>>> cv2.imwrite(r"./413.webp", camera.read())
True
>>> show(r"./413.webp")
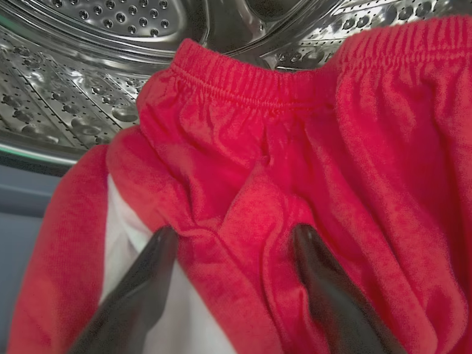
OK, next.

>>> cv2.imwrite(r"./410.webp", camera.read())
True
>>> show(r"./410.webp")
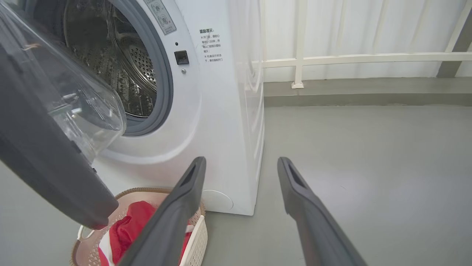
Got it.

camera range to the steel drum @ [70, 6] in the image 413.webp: 30.7 cm
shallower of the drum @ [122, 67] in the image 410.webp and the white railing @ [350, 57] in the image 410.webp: the drum
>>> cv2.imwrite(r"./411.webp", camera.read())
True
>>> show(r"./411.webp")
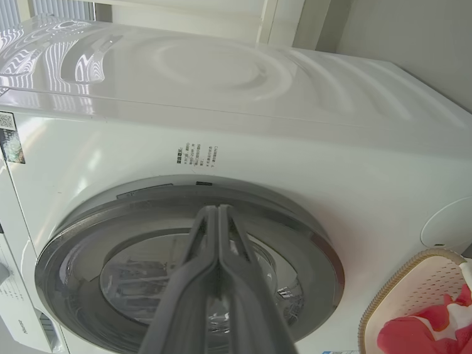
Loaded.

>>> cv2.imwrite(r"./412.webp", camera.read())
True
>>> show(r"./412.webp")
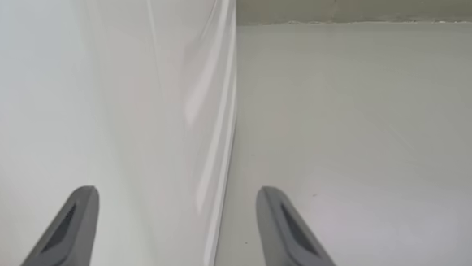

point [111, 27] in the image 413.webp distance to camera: 33.3 cm
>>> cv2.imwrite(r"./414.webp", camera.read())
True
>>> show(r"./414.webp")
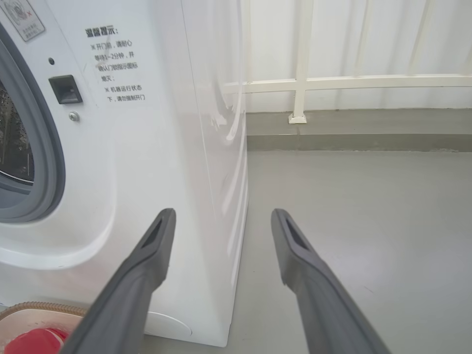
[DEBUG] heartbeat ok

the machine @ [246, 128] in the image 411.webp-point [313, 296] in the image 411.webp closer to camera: the machine @ [246, 128] in the image 411.webp
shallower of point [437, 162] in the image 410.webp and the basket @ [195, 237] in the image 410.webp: the basket @ [195, 237] in the image 410.webp
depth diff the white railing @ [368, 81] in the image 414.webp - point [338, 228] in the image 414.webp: 31.2 cm
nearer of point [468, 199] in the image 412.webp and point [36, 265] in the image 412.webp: point [36, 265] in the image 412.webp
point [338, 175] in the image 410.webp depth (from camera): 64.3 cm
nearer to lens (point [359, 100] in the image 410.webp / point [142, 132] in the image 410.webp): point [142, 132] in the image 410.webp
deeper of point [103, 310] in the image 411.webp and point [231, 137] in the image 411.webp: point [103, 310] in the image 411.webp
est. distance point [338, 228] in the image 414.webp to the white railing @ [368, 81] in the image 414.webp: 65.2 cm
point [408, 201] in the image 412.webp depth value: 56.7 cm
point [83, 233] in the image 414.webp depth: 29.2 cm
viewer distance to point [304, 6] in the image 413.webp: 32.9 cm
